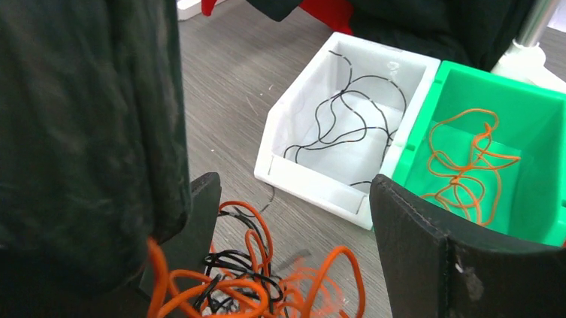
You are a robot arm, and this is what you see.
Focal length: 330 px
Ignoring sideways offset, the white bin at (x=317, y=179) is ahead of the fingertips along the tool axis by 3.1 inches.
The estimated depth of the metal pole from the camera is 13.7 inches.
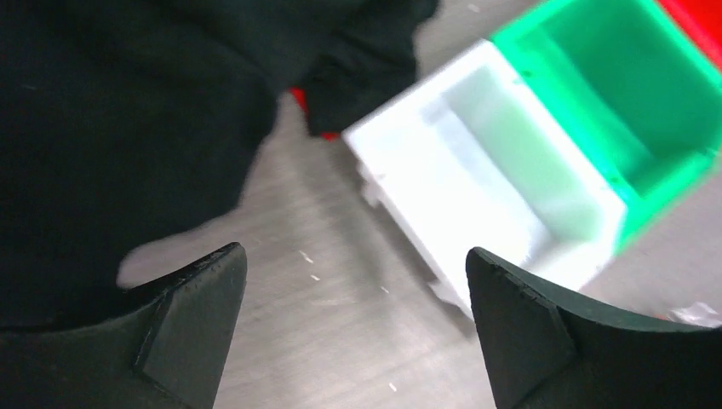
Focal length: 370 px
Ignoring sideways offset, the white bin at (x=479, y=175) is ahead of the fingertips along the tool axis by 5.4 inches.
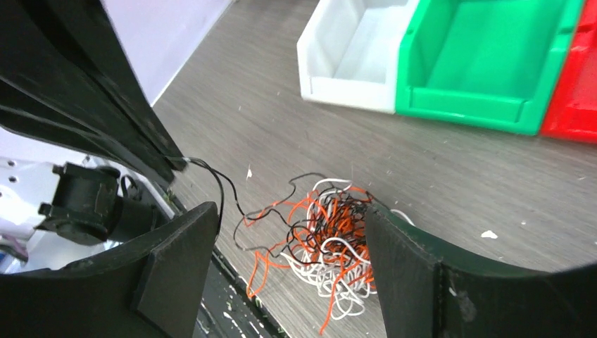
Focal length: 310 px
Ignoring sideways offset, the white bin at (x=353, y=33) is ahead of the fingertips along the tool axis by 13.0 inches.
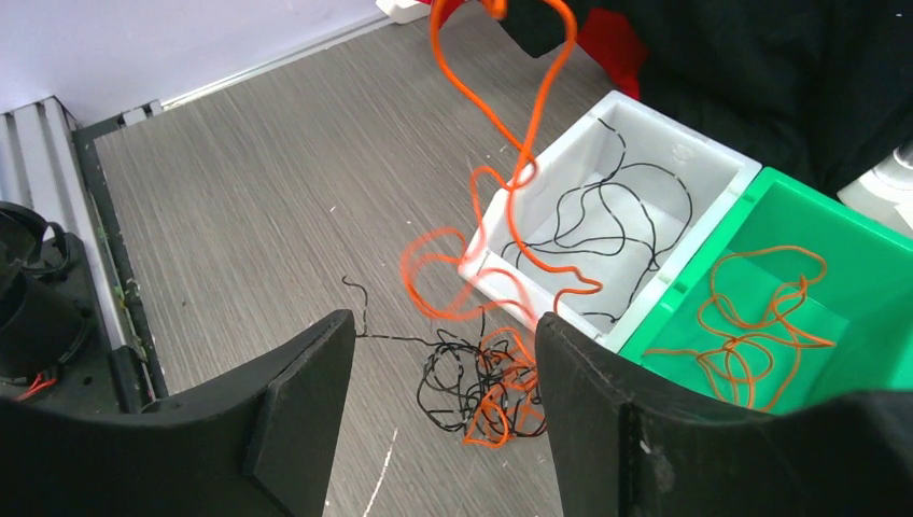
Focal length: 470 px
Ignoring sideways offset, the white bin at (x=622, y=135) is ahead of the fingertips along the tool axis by 8.9 inches.
